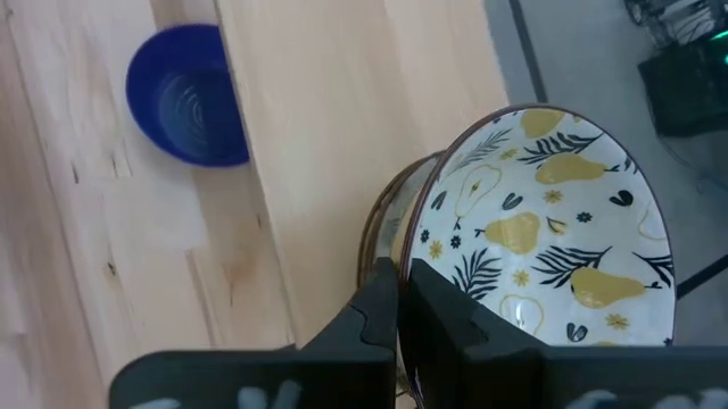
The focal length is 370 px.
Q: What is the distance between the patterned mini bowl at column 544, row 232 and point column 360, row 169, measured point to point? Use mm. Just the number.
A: 101
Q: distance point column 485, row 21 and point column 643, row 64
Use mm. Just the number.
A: 2333
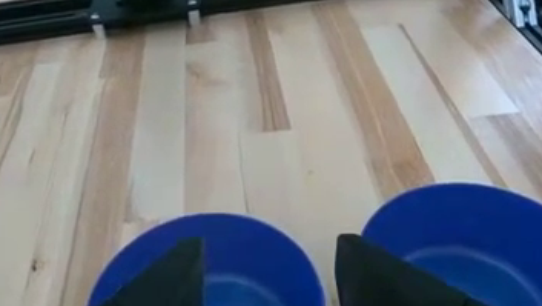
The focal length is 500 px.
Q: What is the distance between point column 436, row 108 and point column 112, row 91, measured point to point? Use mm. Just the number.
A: 294
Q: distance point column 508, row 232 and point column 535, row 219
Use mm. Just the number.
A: 17
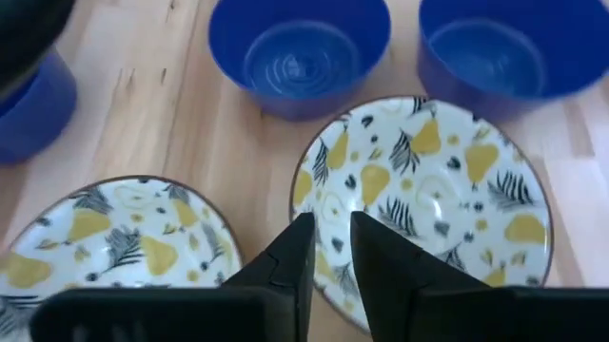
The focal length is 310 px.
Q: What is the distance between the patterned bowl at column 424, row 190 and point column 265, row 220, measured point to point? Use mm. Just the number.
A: 104
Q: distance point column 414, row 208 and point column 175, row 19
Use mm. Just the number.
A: 257
